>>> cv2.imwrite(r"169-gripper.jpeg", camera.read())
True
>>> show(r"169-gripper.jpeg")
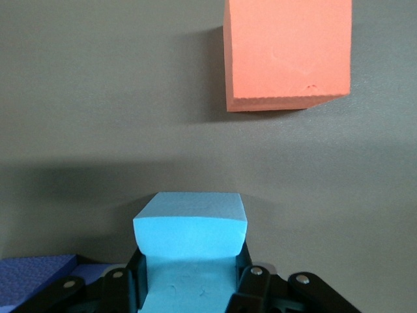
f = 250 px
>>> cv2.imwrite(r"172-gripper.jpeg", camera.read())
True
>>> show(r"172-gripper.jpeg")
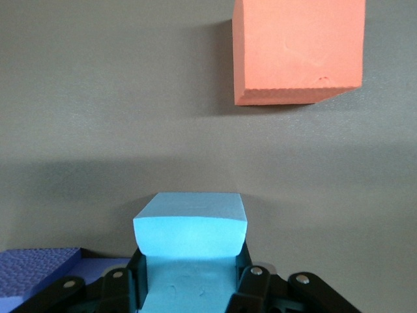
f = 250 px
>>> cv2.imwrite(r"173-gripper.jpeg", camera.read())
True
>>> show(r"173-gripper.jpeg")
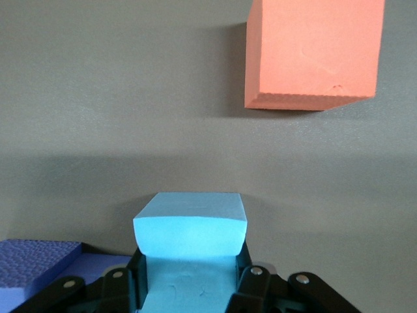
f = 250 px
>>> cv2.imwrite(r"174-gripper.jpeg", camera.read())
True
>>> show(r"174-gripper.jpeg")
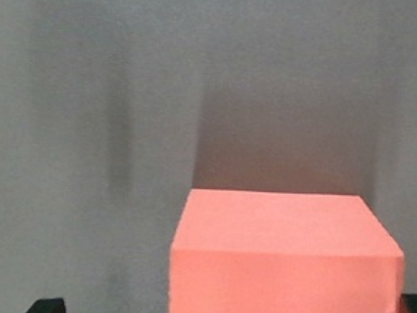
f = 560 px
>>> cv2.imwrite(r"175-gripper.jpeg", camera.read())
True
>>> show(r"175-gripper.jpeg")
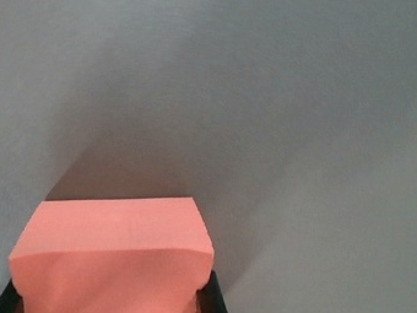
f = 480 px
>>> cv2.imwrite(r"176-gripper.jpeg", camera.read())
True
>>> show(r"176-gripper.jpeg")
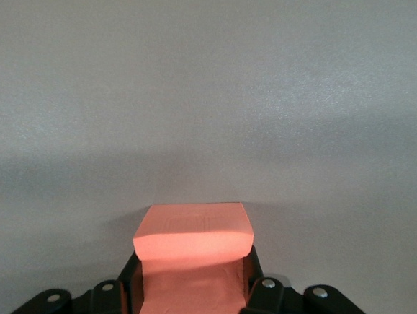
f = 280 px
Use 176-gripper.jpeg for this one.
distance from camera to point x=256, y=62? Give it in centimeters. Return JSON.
{"estimate_cm": 19.1}
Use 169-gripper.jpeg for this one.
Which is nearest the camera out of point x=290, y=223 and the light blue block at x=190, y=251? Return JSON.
{"estimate": "light blue block at x=190, y=251"}
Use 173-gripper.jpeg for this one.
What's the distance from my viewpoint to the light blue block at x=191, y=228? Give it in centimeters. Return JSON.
{"estimate_cm": 13.2}
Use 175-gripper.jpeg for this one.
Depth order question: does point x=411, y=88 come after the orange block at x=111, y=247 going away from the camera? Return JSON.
{"estimate": true}
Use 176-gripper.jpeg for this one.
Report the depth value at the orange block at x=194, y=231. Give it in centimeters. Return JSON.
{"estimate_cm": 13.7}
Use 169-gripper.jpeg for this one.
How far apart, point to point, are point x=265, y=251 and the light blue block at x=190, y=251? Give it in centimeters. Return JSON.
{"estimate_cm": 8.1}
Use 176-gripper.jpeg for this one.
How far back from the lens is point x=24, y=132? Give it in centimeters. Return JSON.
{"estimate_cm": 18.8}
